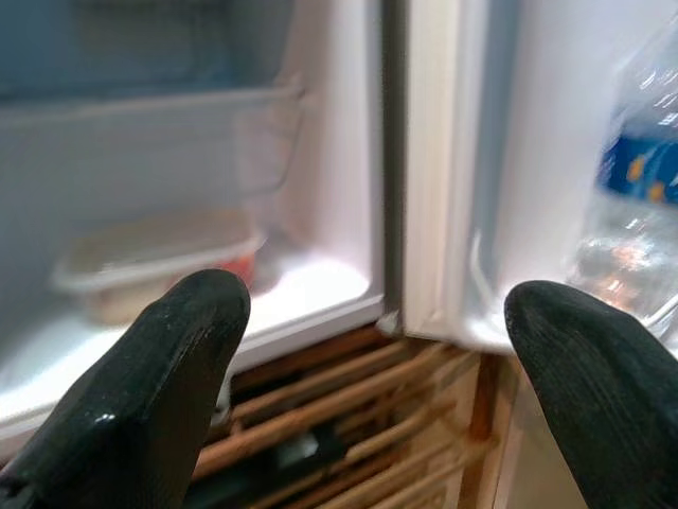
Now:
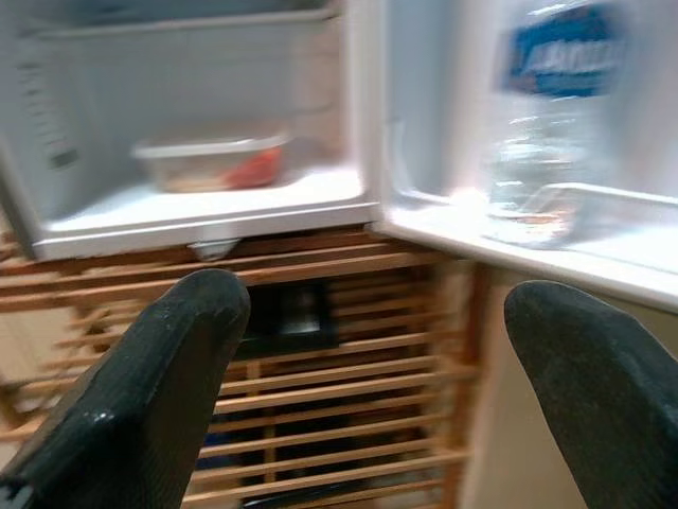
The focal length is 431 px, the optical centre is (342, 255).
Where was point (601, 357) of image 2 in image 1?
on the gripper
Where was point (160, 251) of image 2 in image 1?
hidden
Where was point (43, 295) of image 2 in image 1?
out of view
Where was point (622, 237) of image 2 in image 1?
out of view
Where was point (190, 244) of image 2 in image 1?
hidden
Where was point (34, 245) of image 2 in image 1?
out of view
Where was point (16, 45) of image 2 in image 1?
out of view
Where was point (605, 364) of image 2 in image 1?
on the gripper
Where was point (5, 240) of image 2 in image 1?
out of view
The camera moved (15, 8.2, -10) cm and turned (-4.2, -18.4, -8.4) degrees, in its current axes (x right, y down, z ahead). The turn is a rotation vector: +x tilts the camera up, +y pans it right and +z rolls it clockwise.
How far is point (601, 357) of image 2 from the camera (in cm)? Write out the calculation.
In image 1: it moves with the camera, so can't triangulate
Depth by eye ≈ 6.9 cm
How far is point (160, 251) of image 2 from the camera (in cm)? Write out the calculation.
In image 1: hidden, so can't triangulate
Depth by eye ≈ 49.7 cm
